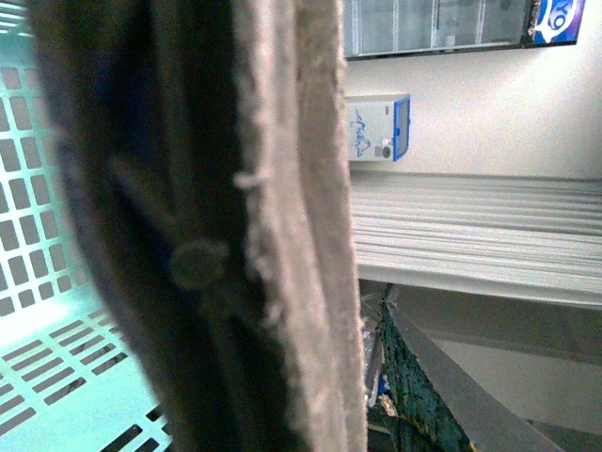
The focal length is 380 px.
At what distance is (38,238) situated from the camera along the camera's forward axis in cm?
27.7

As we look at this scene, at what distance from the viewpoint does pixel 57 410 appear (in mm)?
241

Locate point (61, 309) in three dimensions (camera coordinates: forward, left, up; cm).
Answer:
(29.9, 19.2, -6.3)

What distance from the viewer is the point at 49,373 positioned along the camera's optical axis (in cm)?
26.3

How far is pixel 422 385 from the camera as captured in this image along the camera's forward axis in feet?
0.239

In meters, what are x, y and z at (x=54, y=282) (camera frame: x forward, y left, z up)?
(0.295, 0.195, -0.041)

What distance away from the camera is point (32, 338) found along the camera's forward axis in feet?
0.929

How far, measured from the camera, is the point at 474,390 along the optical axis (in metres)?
0.069

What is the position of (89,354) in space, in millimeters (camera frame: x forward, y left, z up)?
(278, 157, -92)

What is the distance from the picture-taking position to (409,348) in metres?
0.079

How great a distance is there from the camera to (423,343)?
3.20 inches

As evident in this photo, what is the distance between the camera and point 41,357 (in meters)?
0.274
